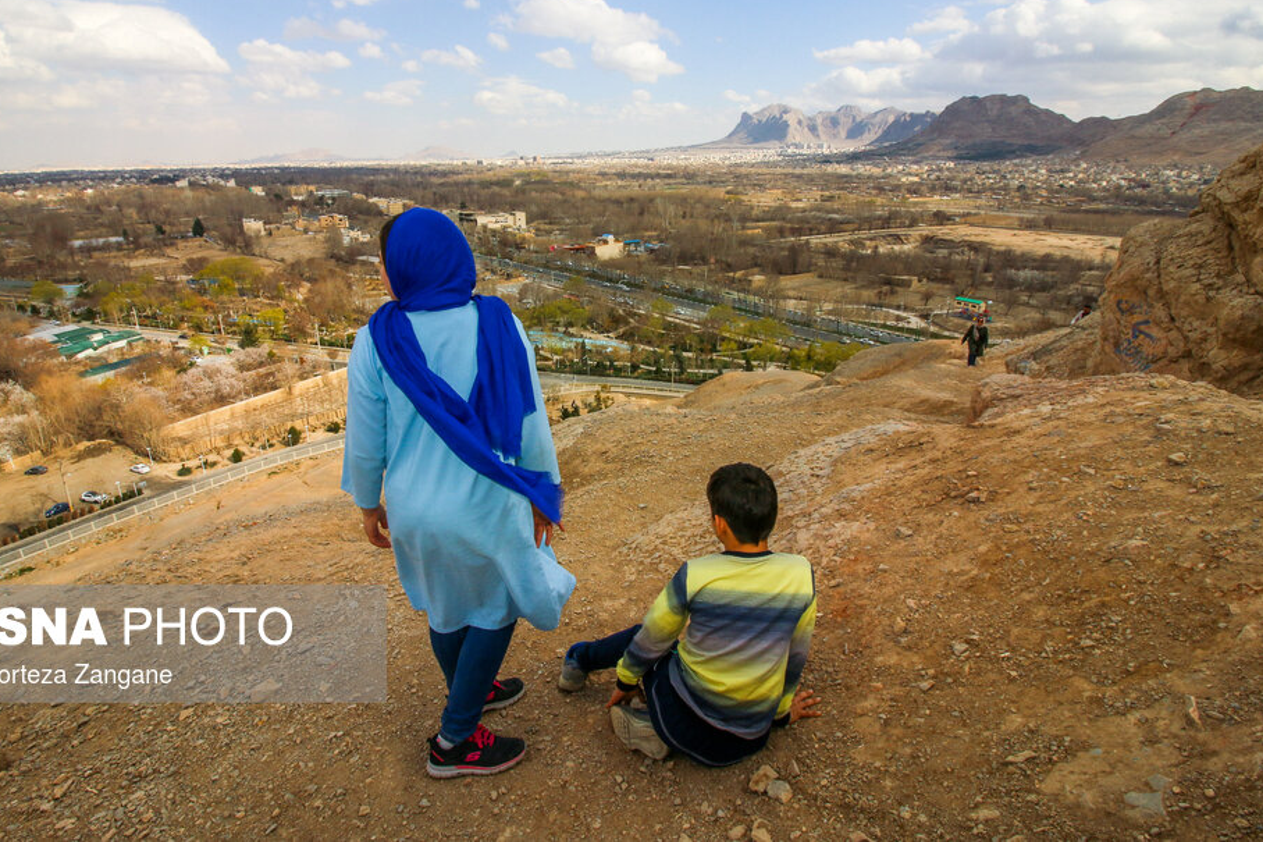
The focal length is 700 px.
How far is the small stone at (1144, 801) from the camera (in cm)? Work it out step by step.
Edge pixels: (1123, 802), (1164, 802)
Physical size ~ 10.8 cm
Size in pixels = 1164 - 1123 = 41 px
Depth = focal length * physical size / size in pixels = 700 * 10.8 / 41 = 184.4 cm
